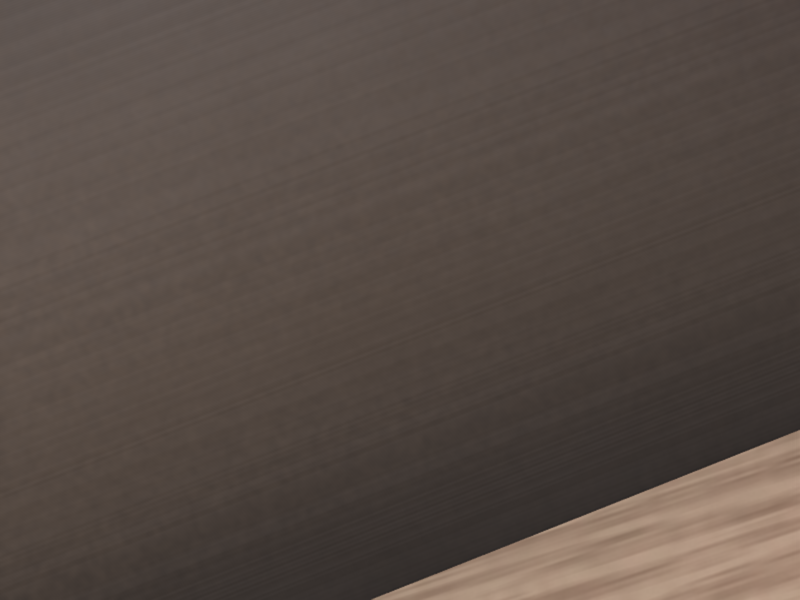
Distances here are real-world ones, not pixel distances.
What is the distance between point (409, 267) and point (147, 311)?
1.92 inches

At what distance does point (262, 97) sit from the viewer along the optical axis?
183mm

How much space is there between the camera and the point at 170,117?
181mm

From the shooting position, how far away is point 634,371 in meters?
0.240

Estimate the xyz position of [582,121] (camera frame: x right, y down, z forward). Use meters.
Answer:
(0.033, -0.032, 0.201)

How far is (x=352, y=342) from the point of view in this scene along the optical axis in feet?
0.708

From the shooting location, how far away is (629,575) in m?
0.246

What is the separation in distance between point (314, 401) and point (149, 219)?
5.3cm

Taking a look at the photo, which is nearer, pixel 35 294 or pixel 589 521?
pixel 35 294

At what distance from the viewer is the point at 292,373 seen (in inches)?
8.52

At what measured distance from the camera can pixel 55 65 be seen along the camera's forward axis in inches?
6.74

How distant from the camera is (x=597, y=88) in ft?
0.648

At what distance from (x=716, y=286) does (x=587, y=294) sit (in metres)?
0.029

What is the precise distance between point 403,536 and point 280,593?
0.101ft

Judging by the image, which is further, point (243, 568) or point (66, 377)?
point (243, 568)

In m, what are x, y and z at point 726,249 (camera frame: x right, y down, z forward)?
(0.067, -0.010, 0.227)

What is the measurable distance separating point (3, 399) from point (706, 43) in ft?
0.467

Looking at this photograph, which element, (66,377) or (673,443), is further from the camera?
(673,443)

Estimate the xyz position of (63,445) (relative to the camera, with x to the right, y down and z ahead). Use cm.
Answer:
(-6.4, 2.8, 21.2)

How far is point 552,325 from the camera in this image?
22.6cm

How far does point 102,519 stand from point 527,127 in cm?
11.5
